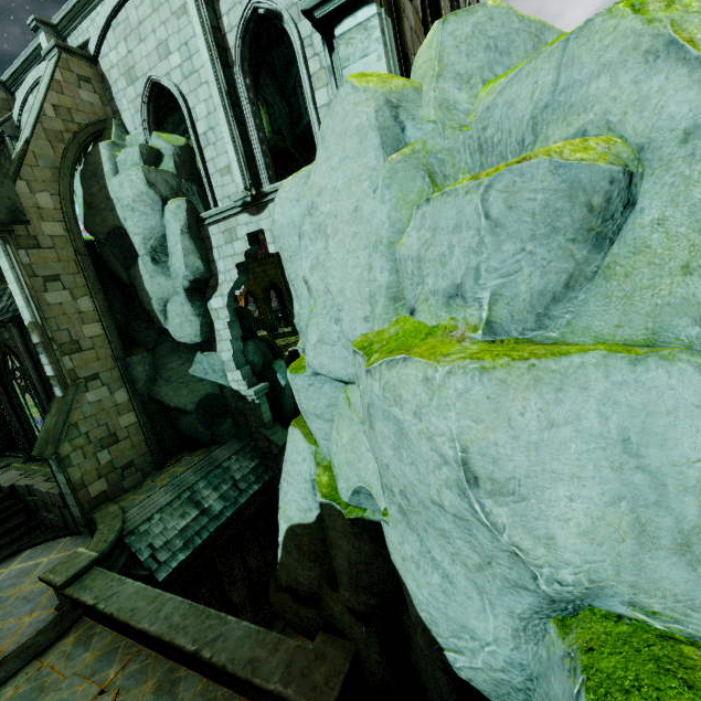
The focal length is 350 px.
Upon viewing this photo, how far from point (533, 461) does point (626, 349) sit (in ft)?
2.70

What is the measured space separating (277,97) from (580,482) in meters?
27.1

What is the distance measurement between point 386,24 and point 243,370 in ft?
38.2

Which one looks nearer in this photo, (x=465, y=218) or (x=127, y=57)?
(x=465, y=218)

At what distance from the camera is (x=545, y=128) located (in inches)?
109

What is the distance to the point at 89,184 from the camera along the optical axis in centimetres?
1231

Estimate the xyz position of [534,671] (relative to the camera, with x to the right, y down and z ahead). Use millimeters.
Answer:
(1361, 2375, 2613)

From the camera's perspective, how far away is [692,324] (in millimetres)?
1954

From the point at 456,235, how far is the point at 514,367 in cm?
112

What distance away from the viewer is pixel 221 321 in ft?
43.7

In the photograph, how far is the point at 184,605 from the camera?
6900mm

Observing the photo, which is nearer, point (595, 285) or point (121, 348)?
point (595, 285)

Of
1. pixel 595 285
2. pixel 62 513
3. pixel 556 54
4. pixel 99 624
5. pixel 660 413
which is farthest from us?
pixel 62 513

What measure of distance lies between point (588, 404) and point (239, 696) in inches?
287

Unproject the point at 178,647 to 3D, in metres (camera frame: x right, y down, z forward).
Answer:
(-2.98, 5.14, 6.11)

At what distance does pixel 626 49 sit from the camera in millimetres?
2201

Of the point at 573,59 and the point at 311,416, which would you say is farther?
the point at 311,416

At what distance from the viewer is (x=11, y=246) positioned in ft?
33.1

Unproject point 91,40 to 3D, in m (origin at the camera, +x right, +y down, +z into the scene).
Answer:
(-9.07, -10.84, 12.33)

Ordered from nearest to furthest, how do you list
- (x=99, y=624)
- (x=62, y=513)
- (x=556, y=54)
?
(x=556, y=54)
(x=99, y=624)
(x=62, y=513)

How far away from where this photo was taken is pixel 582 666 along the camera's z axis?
6.26 ft

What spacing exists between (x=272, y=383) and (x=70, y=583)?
8.64 meters

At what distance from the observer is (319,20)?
4383 millimetres
